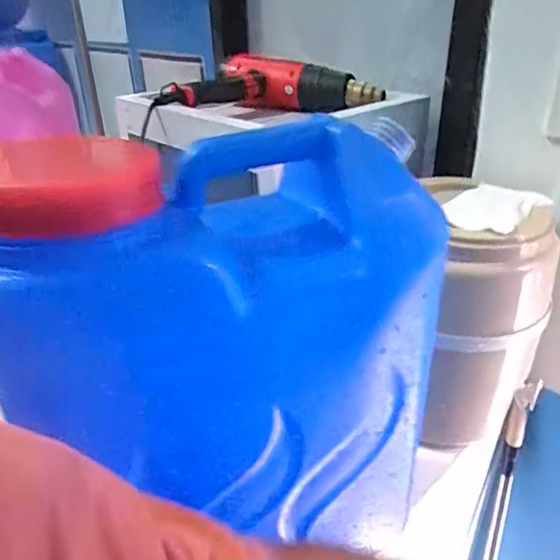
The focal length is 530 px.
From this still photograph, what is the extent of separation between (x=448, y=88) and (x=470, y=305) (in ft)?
1.120

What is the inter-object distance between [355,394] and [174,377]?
0.132 metres

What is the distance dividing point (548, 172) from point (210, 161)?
0.453 meters

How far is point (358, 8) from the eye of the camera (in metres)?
0.803

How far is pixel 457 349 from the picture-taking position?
22.19 inches

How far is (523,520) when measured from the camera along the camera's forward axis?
2.555 feet

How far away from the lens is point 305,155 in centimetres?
37.6

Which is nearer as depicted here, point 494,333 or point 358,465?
point 358,465

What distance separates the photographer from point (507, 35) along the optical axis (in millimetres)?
603

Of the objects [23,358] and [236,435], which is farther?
[236,435]

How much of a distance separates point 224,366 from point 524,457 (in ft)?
1.980

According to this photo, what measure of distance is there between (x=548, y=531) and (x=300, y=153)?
708 mm

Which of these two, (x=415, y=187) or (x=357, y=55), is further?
(x=357, y=55)

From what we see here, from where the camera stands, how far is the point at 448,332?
1.814ft

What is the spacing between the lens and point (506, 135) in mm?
662

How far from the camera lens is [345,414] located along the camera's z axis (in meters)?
0.386

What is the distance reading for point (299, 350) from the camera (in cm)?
36.4

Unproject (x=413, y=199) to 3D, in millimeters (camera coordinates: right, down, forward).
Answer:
(94, -56, 369)

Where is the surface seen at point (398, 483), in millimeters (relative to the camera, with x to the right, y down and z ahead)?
(106, 183, 473)

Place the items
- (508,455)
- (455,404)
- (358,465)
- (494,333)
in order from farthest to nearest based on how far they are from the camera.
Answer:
(508,455)
(455,404)
(494,333)
(358,465)

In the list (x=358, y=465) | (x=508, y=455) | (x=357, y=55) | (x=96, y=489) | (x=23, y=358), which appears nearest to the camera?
(x=96, y=489)

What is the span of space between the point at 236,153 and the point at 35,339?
175 millimetres

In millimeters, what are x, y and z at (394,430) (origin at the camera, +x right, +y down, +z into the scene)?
(95, 124, 435)
